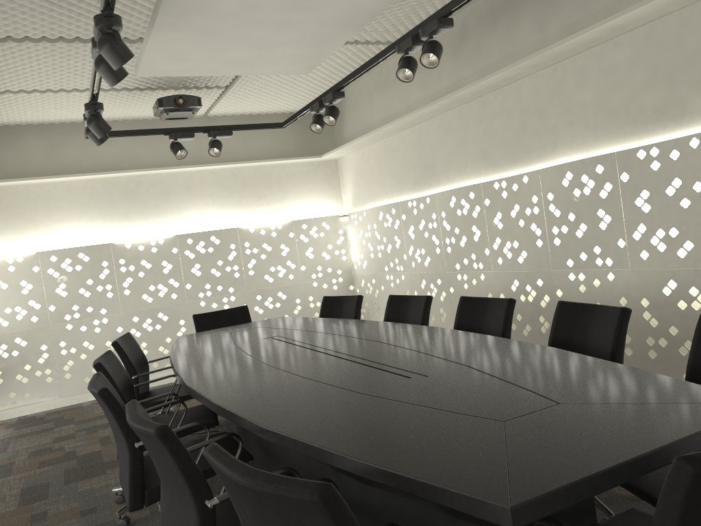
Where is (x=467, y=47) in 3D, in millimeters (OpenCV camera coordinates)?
(852, -1572, 4434)

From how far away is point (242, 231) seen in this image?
6.08m

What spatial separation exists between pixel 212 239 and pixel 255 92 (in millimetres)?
1618

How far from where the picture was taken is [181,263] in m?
5.82

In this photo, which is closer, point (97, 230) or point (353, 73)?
point (353, 73)

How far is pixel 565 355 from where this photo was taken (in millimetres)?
2035

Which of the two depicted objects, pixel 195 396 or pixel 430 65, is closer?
pixel 195 396

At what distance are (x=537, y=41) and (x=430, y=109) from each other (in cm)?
100

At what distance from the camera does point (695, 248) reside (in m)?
2.98

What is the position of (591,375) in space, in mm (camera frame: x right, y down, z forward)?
(694, 324, 1746)

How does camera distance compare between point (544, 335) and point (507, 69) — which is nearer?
point (507, 69)

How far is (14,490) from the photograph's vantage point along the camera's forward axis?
3.44 metres

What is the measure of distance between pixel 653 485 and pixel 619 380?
0.91 ft

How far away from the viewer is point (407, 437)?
1.44 meters

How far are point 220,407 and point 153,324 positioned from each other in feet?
12.9

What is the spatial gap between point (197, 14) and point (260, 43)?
1.66ft

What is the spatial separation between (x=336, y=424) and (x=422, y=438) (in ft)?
0.94

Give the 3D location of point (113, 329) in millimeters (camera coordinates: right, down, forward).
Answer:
(-2164, 604, 5555)

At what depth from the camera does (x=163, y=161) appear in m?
5.91

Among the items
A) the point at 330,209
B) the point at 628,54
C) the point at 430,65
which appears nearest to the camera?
the point at 430,65

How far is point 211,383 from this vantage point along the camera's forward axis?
2.39m

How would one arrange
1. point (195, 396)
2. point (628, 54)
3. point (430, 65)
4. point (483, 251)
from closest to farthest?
point (195, 396)
point (430, 65)
point (628, 54)
point (483, 251)

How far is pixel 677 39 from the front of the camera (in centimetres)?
299
